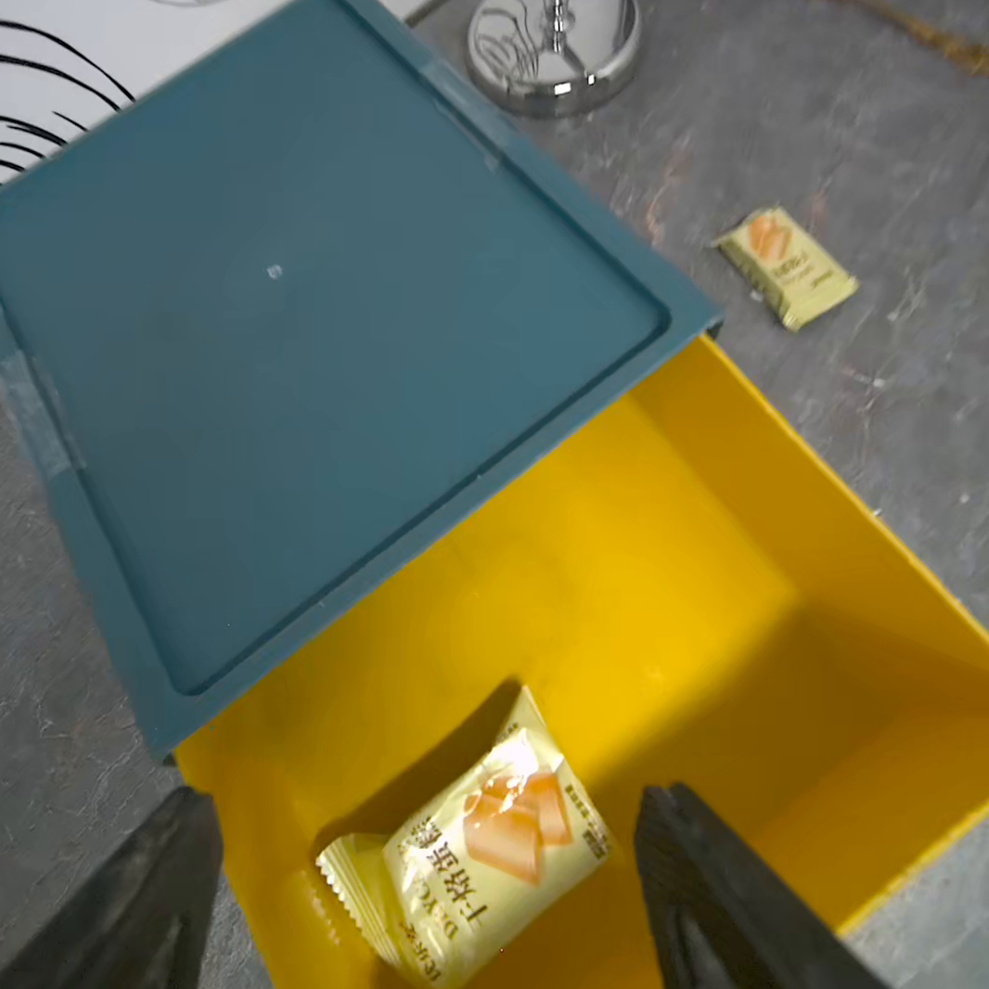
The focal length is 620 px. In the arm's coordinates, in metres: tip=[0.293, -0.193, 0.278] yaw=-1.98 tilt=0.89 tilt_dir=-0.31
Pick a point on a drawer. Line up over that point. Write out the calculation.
Drawer: pixel (596, 584)
Spot straight below the gripper: (468, 782)
Error right in the picture ≈ 0.048 m
Error up in the picture ≈ 0.061 m
Picture right, in the arm's axes = (cos(yaw), sin(yaw)) = (cos(-1.98), sin(-1.98)) = (-0.398, -0.917)
Picture up, in the arm's axes = (-sin(yaw), cos(yaw)) = (0.917, -0.398)
Move = error right × picture right + error up × picture up = 0.048 × (-0.398, -0.917) + 0.061 × (0.917, -0.398) = (0.037, -0.068) m
Target = tip + move = (0.293, -0.193) + (0.037, -0.068) = (0.330, -0.261) m
Length of the move = √(0.037² + (-0.068)²) = 0.077 m
Lined up before moving (within 0.02 m)? 0.077 ≥ 0.02, so no
